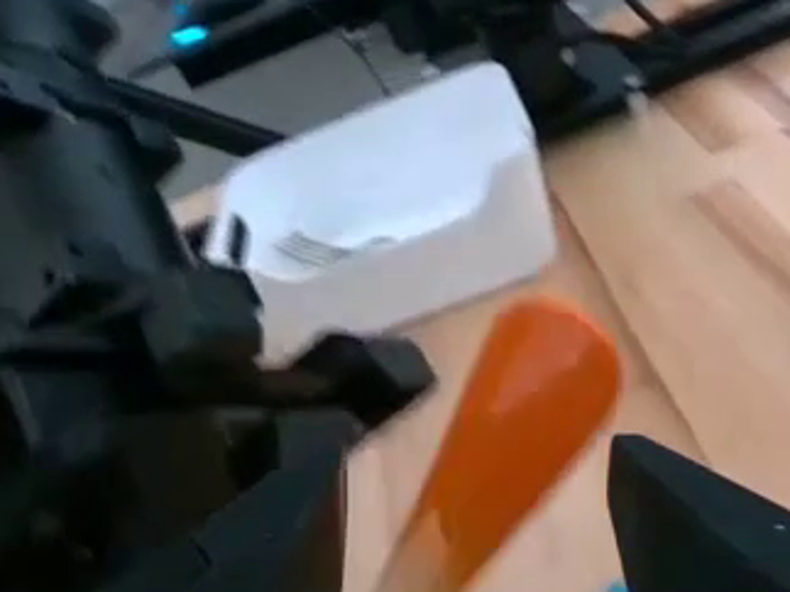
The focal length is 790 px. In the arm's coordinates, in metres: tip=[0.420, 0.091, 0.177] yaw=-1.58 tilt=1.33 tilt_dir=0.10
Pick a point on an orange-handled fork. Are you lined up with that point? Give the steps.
Orange-handled fork: pixel (497, 451)
Going straight down, the gripper lands at: (491, 461)
Gap right in the image ≈ 0.002 m
Gap up in the image ≈ -0.001 m
Image right, in the arm's axes = (cos(yaw), sin(yaw)) = (cos(-1.58), sin(-1.58)) = (-0.009, -1.000)
Image up, in the arm's axes = (-sin(yaw), cos(yaw)) = (1.000, -0.009)
Move = gap right × image right + gap up × image up = 0.002 × (-0.009, -1.000) + (-0.001) × (1.000, -0.009) = (-0.001, -0.002) m
Target = tip + move = (0.420, 0.091) + (-0.001, -0.002) = (0.419, 0.089) m
Length of the move = √((-0.001)² + (-0.002)²) = 0.002 m
Lined up (within 0.02 m)? 0.002 < 0.02, so yes
